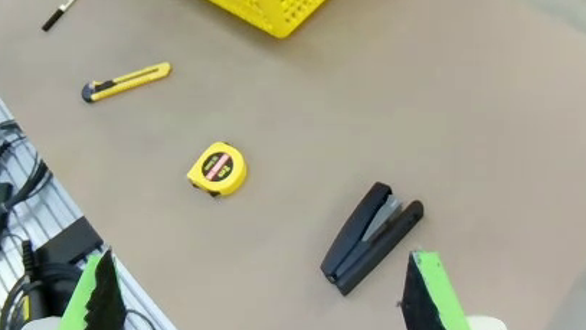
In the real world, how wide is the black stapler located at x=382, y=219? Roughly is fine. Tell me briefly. 0.05 m or so.
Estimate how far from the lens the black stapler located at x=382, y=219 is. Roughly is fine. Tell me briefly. Looks like 0.51 m.
